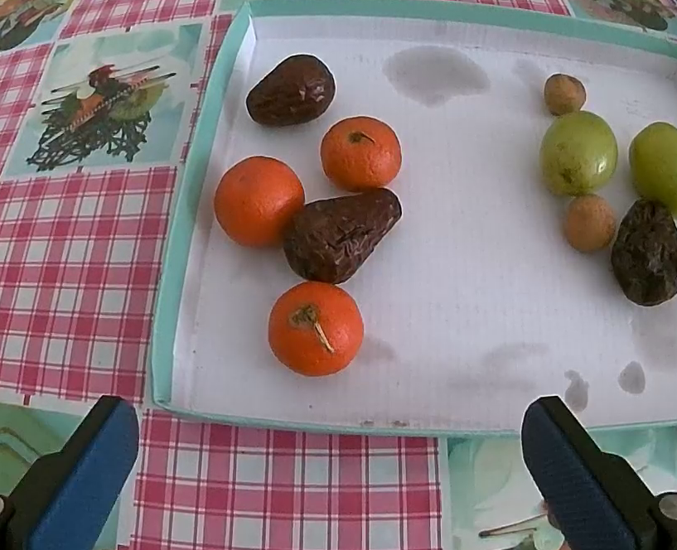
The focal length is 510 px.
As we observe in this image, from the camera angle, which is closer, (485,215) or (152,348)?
(152,348)

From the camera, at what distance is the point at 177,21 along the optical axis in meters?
0.303

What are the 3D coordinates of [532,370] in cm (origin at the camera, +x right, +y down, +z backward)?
(8.3, 4.1, -20.3)

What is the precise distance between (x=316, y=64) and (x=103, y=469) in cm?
21.3

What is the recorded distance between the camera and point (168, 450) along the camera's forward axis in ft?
0.637

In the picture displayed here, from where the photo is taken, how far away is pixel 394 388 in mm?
203

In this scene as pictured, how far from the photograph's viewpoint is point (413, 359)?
207 mm

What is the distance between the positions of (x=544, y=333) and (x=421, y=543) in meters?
0.103

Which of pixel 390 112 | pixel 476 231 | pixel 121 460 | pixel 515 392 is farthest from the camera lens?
pixel 390 112

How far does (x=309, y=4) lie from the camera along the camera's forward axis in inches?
10.57

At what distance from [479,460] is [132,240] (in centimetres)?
18.9

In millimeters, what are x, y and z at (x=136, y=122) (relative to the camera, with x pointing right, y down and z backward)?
(-118, -89, -271)

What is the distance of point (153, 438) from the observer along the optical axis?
0.644ft

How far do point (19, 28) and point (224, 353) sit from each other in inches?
13.12

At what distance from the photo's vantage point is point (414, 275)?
222 mm

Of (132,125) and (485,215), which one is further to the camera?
(132,125)

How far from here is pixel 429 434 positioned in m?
0.185

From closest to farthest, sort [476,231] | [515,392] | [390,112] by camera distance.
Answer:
[515,392] → [476,231] → [390,112]

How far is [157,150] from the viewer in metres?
0.260

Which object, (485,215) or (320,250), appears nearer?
(320,250)

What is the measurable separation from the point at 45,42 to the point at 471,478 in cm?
39.1

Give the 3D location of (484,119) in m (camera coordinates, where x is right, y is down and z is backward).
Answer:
(0.079, -0.083, -0.258)

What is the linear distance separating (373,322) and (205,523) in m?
0.109
